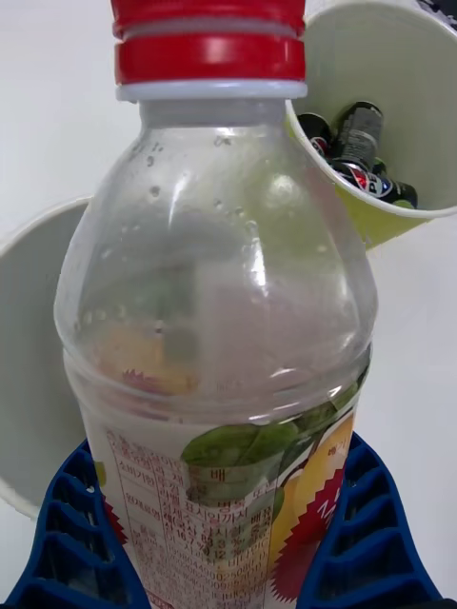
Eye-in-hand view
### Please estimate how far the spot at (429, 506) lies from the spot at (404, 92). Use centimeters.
48.0cm

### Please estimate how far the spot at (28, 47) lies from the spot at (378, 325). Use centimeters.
56.5cm

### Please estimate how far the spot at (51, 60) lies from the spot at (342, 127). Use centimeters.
35.9cm

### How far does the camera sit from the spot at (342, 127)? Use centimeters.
40.4cm

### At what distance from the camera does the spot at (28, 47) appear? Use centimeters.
45.1cm

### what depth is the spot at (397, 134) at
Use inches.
15.6in

